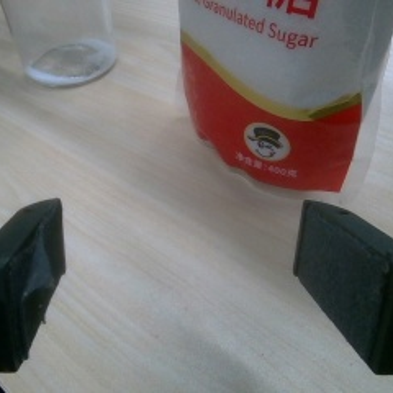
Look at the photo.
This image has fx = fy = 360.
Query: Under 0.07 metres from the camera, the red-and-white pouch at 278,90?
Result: no
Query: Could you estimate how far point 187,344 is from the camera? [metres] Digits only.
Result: 0.147
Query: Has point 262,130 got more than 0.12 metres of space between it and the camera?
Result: yes
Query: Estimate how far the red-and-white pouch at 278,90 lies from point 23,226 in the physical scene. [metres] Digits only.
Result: 0.116
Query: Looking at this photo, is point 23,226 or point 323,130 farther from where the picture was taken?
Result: point 323,130
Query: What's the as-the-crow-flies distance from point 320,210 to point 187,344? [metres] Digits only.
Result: 0.084
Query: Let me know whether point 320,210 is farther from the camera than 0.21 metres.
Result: no
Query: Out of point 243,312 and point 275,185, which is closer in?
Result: point 243,312
